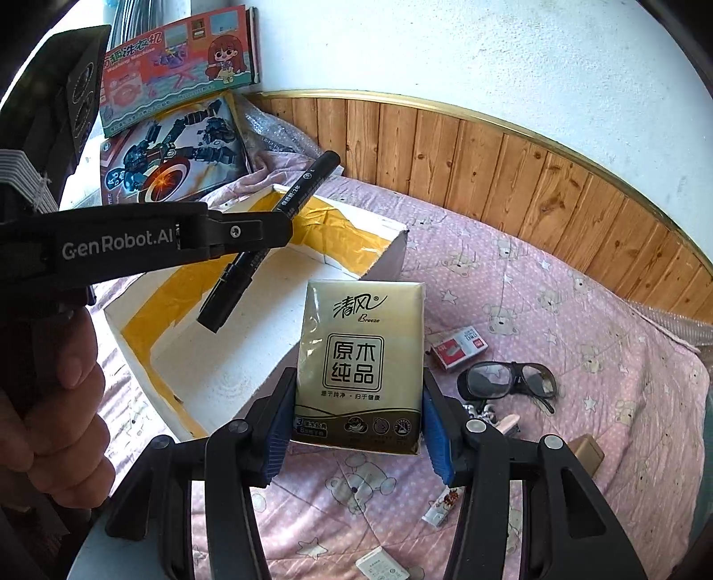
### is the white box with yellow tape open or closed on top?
It's open, with the inside visible.

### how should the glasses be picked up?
Gently by the frame, avoiding the lenses.

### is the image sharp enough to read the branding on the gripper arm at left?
Yes, the GenRobot.AI lettering is clearly legible.

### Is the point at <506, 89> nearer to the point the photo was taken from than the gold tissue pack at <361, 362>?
No

